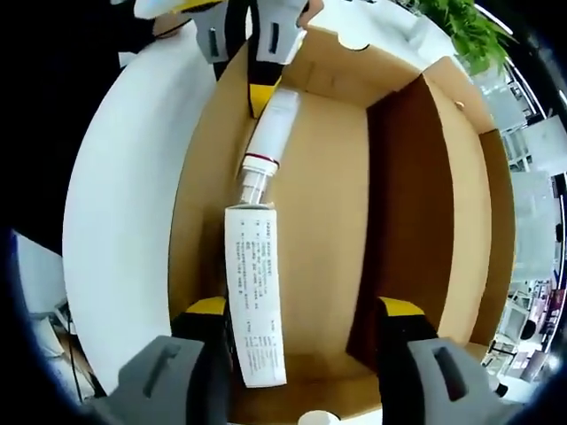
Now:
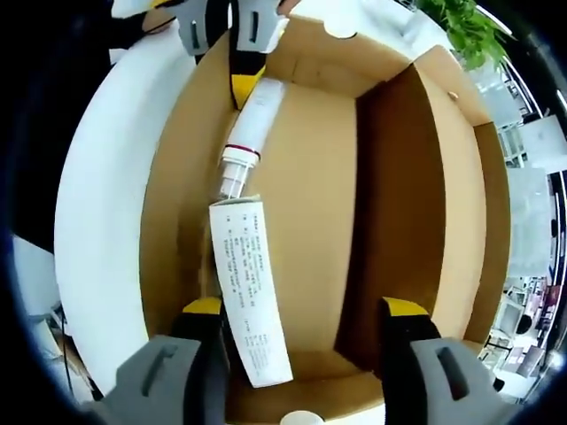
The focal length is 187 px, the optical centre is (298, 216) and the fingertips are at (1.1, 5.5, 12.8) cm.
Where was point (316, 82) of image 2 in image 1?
[329, 92]
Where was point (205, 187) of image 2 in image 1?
[226, 193]
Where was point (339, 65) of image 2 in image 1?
[352, 75]
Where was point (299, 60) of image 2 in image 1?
[313, 70]
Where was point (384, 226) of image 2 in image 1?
[396, 233]
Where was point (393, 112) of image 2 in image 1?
[404, 122]
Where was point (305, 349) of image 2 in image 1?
[317, 350]
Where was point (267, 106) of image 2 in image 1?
[285, 116]
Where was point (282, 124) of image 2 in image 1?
[298, 133]
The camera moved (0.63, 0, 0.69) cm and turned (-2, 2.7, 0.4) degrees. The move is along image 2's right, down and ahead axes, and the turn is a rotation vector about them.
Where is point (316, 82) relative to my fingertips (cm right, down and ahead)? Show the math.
In image 1: (329, 92)
Lens distortion: too large to triangulate
Estimated depth ≈ 16.7 cm
Right of the camera ≈ 2.0 cm
Down from the camera ≈ -14.7 cm
Offset = (right, down, depth) - fingertips = (2.0, -14.7, 16.7) - (1.1, 5.5, 12.8) = (0.9, -20.2, 3.9) cm
Between the fingers? no
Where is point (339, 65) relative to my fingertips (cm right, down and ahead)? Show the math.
In image 1: (352, 75)
Lens distortion: too large to triangulate
Estimated depth ≈ 13.5 cm
Right of the camera ≈ 4.1 cm
Down from the camera ≈ -14.8 cm
Offset = (right, down, depth) - fingertips = (4.1, -14.8, 13.5) - (1.1, 5.5, 12.8) = (3.0, -20.3, 0.7) cm
Between the fingers? no
